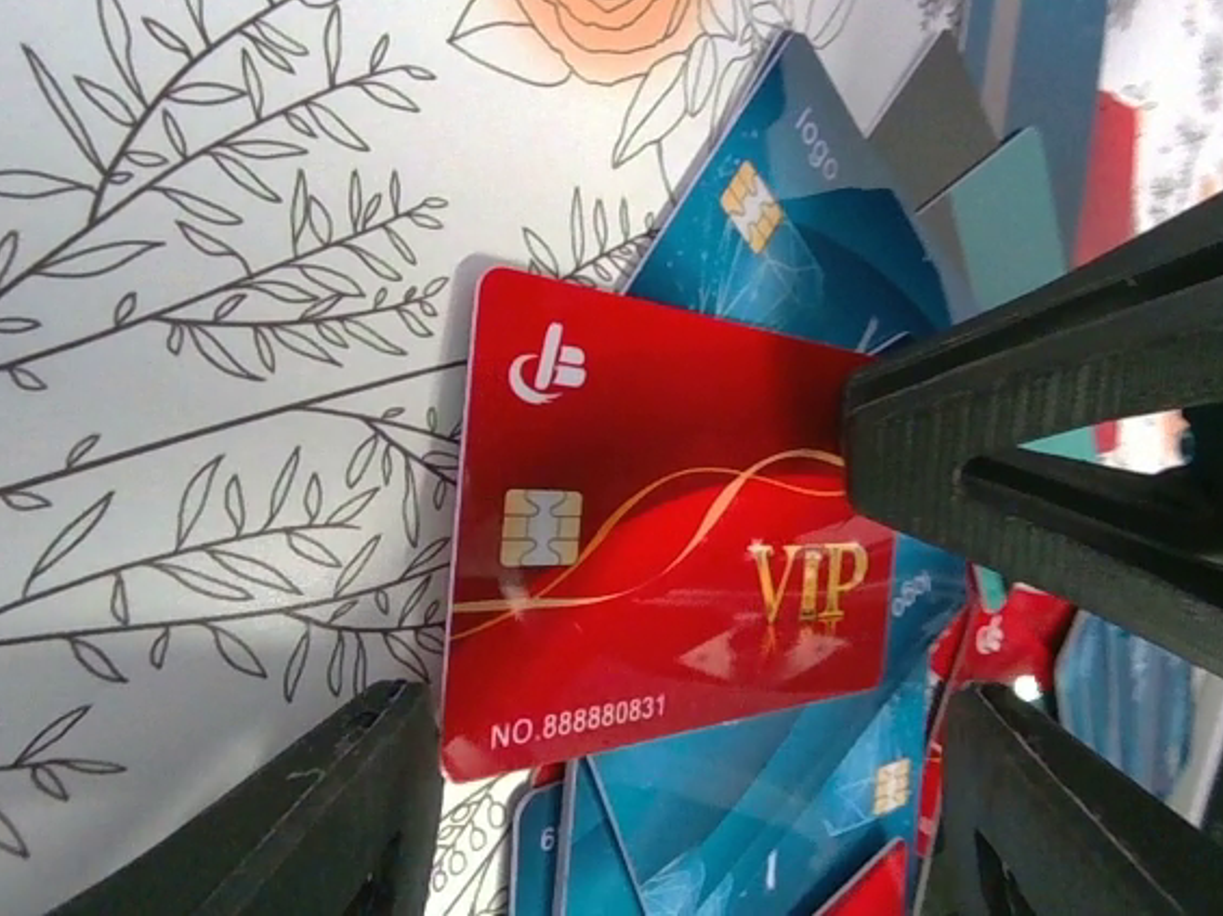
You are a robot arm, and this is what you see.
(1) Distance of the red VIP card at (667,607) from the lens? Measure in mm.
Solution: Maybe 120 millimeters.
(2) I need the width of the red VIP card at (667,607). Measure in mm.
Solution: It's about 54 millimeters across.
